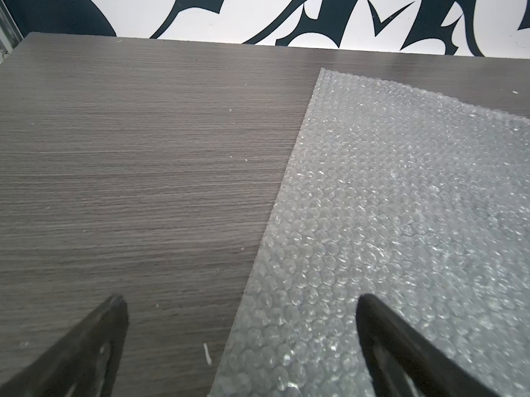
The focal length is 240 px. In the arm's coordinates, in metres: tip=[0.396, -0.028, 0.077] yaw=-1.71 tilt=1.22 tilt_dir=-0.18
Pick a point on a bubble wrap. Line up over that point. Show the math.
Bubble wrap: at (423, 210)
Where the gripper would land: (228, 341)
Gap right in the picture ≈ 0.166 m
Gap up in the picture ≈ 0.091 m
Picture right, in the arm's axes = (cos(yaw), sin(yaw)) = (cos(-1.71), sin(-1.71)) = (-0.139, -0.990)
Picture up, in the arm's axes = (-sin(yaw), cos(yaw)) = (0.990, -0.139)
Move = gap right × picture right + gap up × picture up = 0.166 × (-0.139, -0.990) + 0.091 × (0.990, -0.139) = (0.067, -0.177) m
Goal = tip + move = (0.396, -0.028) + (0.067, -0.177) = (0.463, -0.205) m
Distance to move = √(0.067² + (-0.177)²) = 0.189 m
Lined up before the move (within 0.02 m)? 0.189 ≥ 0.02, so no
